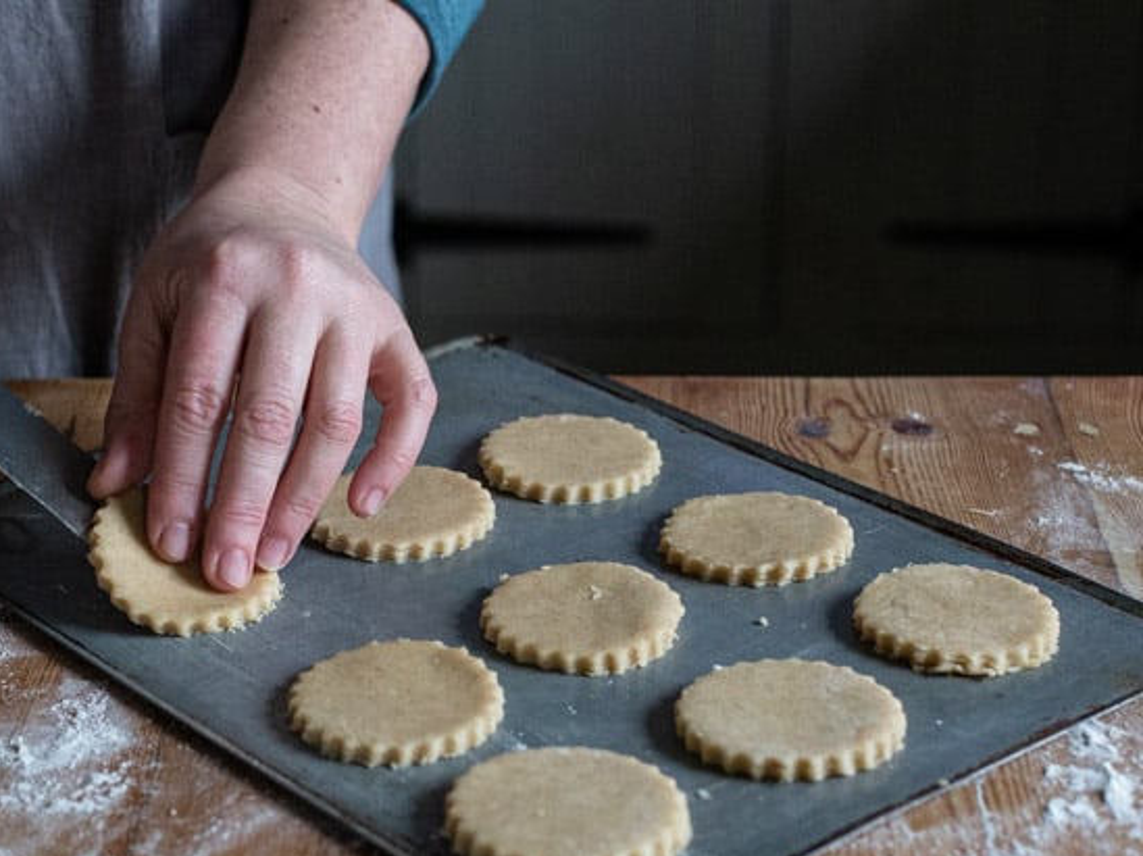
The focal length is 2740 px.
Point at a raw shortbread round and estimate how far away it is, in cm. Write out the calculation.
Position in the image: (567, 819)
Edges: (446, 815), (690, 821)
Size in pixels = √((690 − 446)² + (821 − 815)²) = 244 px
Real size ≈ 6.6 cm
Distance from the camera = focal length × real size ÷ size in pixels = 2740 × 6.6 ÷ 244 = 74.1 cm
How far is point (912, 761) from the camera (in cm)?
77.3
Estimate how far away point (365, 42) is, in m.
0.979
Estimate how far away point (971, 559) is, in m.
0.876
